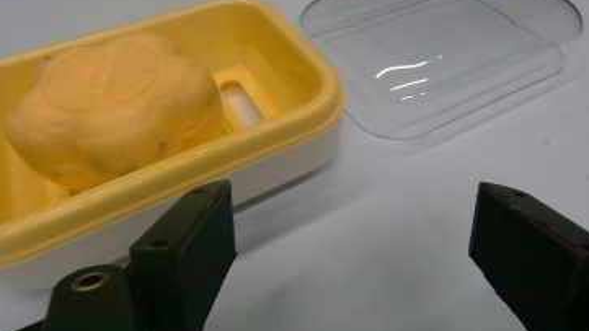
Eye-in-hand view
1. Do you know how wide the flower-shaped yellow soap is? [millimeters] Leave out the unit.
62
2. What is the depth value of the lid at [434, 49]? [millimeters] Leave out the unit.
197
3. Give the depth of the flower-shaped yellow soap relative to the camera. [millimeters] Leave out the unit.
105
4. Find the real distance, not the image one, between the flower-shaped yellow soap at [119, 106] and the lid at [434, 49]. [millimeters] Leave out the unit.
163
